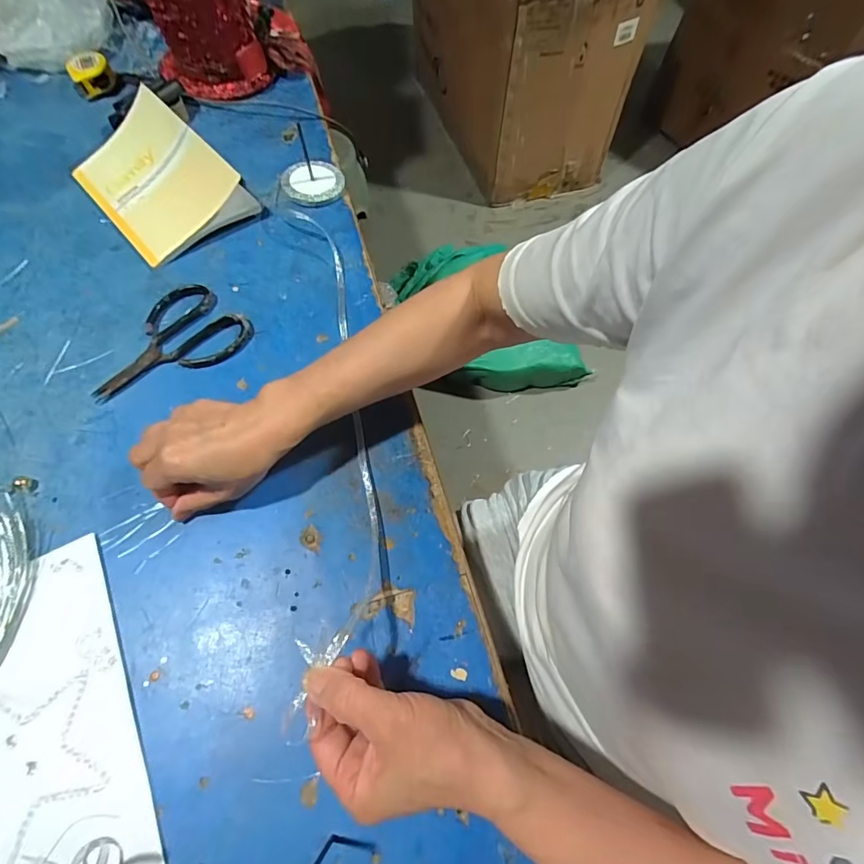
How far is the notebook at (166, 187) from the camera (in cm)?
57.1
